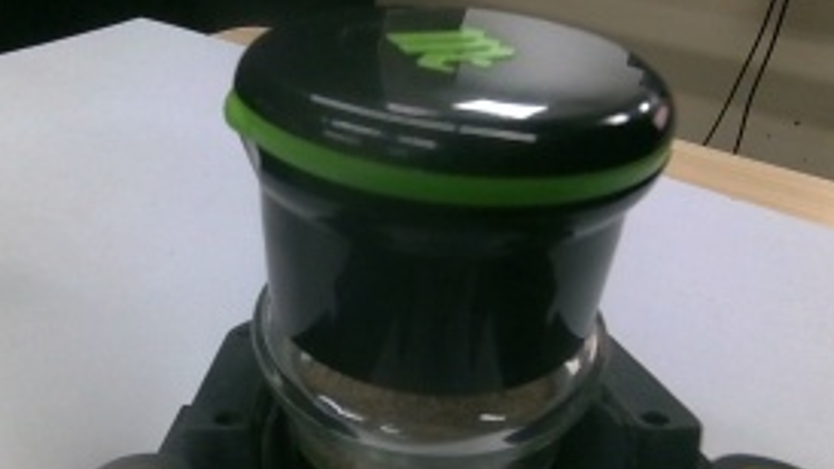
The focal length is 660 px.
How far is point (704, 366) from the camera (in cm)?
19.0
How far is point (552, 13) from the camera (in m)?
1.251
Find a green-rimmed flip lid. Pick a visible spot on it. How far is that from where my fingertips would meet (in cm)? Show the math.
Where the fingertips would meet: pixel (404, 366), depth ≈ 11.2 cm
Green-rimmed flip lid: pixel (455, 108), depth ≈ 4.5 cm
Forward = object depth - fingertip depth = 4.5 - 11.2 = -6.7 cm
Right of the fingertips ≈ -0.2 cm
Down from the fingertips ≈ -2.1 cm
Straight-line distance = √(forward² + right² + down²) = √((-6.7)² + (-0.2)² + (-2.1)²) = 7.0 cm
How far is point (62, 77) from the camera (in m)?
0.373
